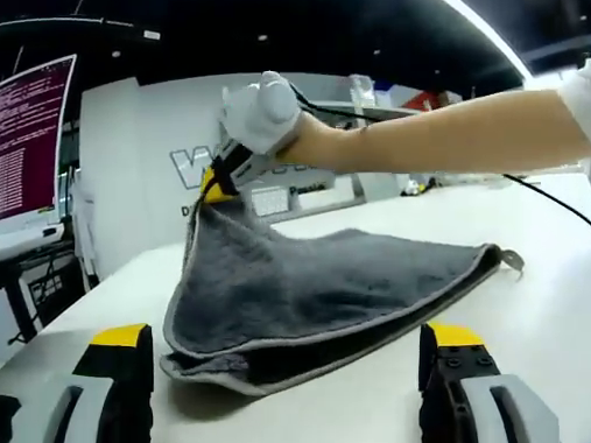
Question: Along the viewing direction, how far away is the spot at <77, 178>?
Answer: 174.2 centimetres

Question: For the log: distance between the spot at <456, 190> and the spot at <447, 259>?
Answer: 117.6 centimetres

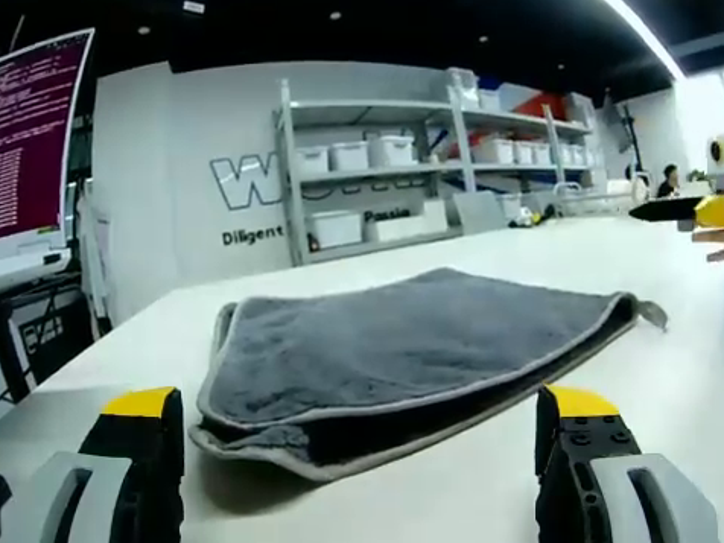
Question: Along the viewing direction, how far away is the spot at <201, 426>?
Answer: 13.8 centimetres

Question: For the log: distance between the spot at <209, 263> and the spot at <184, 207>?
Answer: 53.0 centimetres

